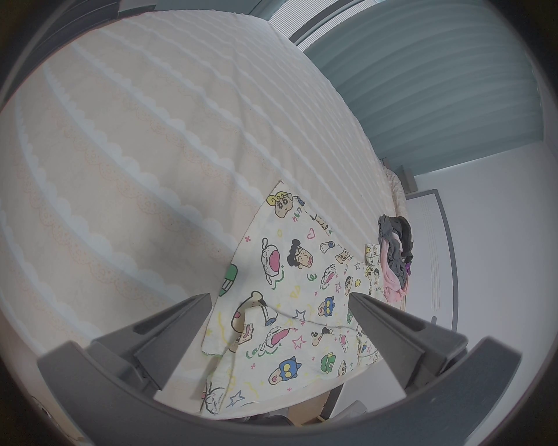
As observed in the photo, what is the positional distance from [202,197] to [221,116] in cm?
13.6

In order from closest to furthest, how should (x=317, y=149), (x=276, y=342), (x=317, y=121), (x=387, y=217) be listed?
(x=276, y=342) → (x=317, y=149) → (x=317, y=121) → (x=387, y=217)

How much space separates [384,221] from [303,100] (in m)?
0.609

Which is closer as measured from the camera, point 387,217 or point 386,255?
point 386,255

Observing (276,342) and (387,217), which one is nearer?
(276,342)

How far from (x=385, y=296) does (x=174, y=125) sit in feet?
2.915

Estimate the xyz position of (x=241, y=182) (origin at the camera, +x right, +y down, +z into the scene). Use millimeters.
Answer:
(-50, -54, 195)

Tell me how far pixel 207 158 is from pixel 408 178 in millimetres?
1988

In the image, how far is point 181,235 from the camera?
13.6 centimetres

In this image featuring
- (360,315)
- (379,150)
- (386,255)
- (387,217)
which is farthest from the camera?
(379,150)

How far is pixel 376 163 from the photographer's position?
2.919ft

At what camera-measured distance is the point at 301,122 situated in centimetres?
33.6

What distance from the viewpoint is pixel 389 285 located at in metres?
0.532

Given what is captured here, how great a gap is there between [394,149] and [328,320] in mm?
1788

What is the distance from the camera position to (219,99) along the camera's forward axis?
191 millimetres

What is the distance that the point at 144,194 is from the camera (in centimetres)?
11.7

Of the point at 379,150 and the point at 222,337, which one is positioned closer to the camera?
the point at 222,337

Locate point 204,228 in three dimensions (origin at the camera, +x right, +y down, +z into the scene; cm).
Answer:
(-8.0, 0.6, 15.3)

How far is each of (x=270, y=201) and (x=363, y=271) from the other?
1.137 ft

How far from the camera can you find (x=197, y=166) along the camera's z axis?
158mm

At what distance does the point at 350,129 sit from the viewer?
0.654 m

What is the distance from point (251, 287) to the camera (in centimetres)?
17.3

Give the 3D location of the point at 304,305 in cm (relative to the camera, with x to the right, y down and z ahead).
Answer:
(4.2, 13.4, 22.4)
